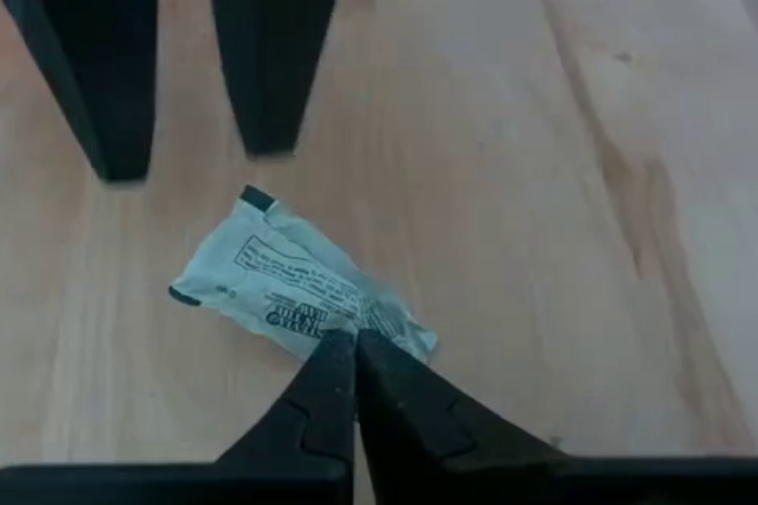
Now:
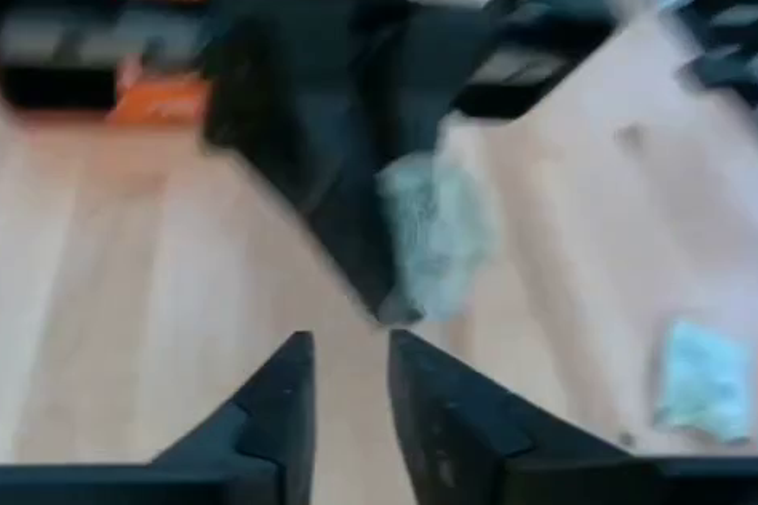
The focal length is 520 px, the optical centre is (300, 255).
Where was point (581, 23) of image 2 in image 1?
moved
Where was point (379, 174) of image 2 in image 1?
moved
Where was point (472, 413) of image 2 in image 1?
on the gripper
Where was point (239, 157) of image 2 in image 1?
moved
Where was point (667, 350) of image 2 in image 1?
out of view
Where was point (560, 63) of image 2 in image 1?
moved
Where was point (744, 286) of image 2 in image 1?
out of view
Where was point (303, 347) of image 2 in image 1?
on the gripper
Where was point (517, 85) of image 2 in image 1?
moved
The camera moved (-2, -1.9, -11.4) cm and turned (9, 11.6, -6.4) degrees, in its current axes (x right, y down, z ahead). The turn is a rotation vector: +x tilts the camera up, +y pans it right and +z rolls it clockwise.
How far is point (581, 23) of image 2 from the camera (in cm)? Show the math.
In image 1: it moved, so can't triangulate
Estimated depth ≈ 15.4 cm
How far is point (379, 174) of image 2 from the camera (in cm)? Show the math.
In image 1: it moved, so can't triangulate
Estimated depth ≈ 12.8 cm
